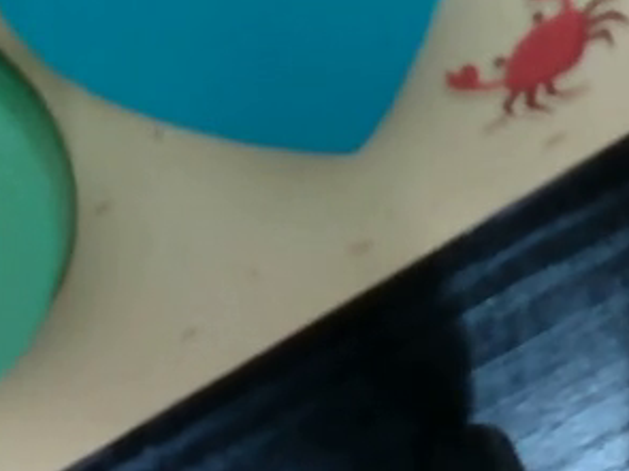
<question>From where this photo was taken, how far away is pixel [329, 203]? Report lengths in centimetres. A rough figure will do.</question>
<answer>11</answer>
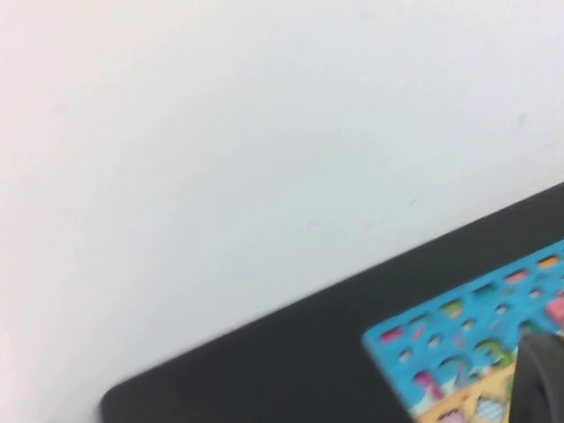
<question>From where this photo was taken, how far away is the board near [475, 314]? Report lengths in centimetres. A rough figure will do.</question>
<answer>67</answer>
